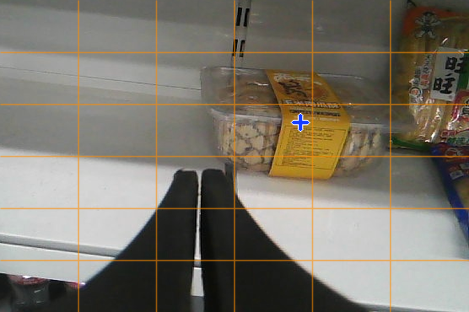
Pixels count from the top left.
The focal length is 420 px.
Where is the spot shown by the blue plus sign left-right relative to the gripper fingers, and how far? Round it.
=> Roughly 11 cm to the right.
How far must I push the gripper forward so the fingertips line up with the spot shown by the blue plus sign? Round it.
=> Around 31 cm forward.
